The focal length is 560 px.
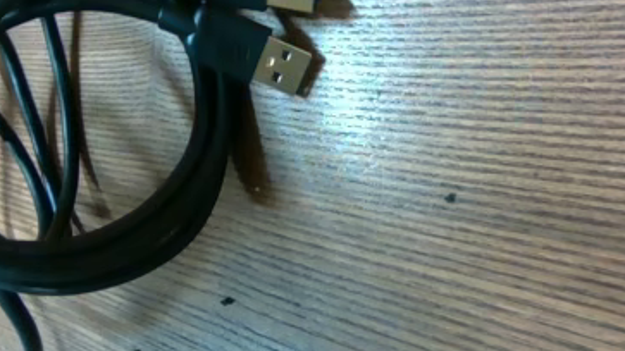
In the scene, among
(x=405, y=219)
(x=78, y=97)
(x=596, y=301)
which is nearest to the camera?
(x=596, y=301)

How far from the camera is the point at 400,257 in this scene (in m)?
0.135

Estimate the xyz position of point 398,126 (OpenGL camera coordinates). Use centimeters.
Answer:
(2.0, 1.2, -13.5)

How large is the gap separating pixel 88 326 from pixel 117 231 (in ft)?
0.272

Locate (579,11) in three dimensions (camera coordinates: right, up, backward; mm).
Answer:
(52, 32, -115)

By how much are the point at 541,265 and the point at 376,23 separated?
2.63 inches

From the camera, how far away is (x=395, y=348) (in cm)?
13.5

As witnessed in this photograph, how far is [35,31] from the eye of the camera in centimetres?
21.8

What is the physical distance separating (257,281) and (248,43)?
0.214 feet

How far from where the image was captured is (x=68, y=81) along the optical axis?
0.665 ft

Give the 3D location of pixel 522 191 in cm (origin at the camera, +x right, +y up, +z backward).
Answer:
(4.3, -0.4, -12.0)

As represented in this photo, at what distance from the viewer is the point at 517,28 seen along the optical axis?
0.121 m

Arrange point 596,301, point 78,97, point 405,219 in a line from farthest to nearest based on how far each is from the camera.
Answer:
point 78,97 → point 405,219 → point 596,301

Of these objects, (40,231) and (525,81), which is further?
(40,231)

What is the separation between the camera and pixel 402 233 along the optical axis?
0.441 ft

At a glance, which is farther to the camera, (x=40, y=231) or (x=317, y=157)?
(x=40, y=231)

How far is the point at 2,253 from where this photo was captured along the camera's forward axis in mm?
125

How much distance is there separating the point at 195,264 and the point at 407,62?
0.286 feet

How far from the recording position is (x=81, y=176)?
201mm

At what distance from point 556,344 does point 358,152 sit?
0.060 meters

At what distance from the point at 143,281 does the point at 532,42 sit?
0.444 ft

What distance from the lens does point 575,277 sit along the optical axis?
11.5 cm
